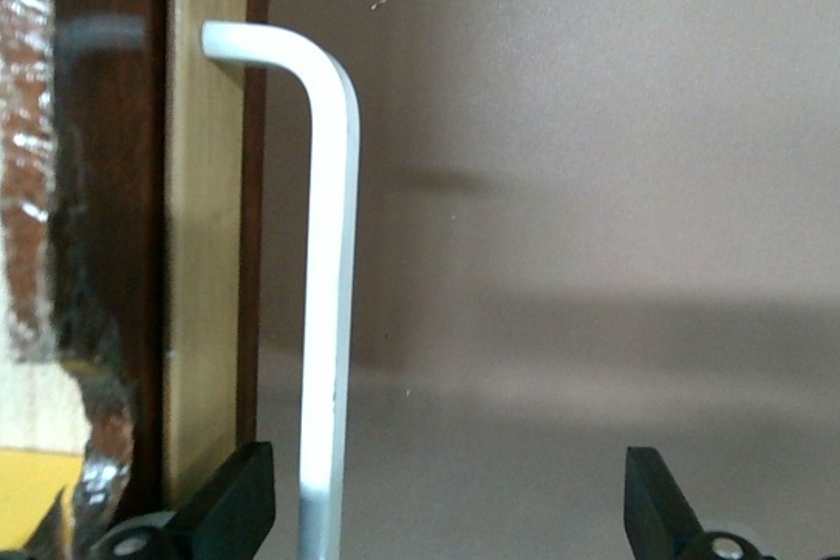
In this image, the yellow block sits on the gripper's left.
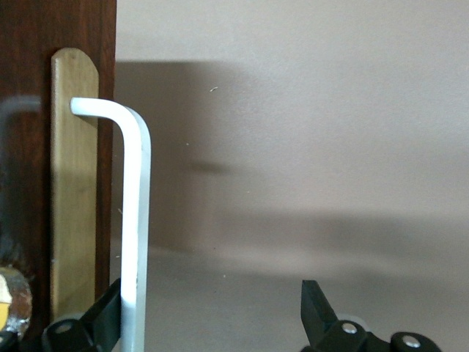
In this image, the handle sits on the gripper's left.
